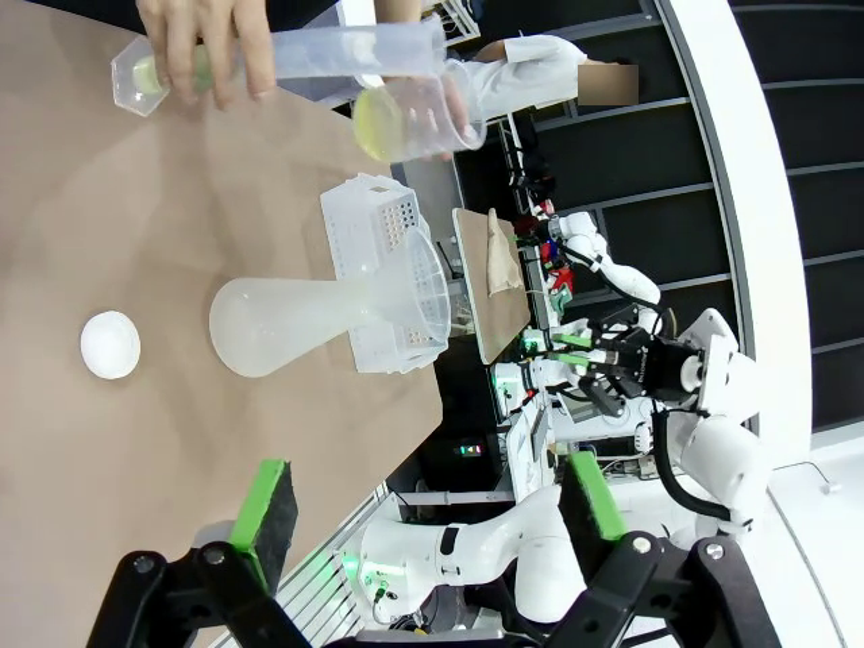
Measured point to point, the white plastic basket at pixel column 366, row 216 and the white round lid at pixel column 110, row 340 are 404 millimeters apart.
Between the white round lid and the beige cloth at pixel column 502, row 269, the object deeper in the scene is the beige cloth.
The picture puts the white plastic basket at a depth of 657 millimeters.
